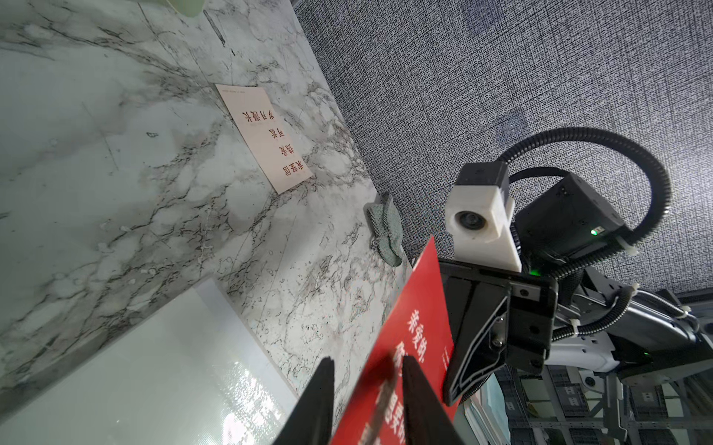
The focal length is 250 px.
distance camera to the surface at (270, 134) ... 36.0 centimeters.
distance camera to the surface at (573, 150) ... 53.2 centimeters.
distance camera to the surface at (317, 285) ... 35.0 centimeters.
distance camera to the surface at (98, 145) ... 18.9 centimeters.
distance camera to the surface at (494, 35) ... 51.0 centimeters.
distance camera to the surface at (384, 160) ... 67.4 centimeters.
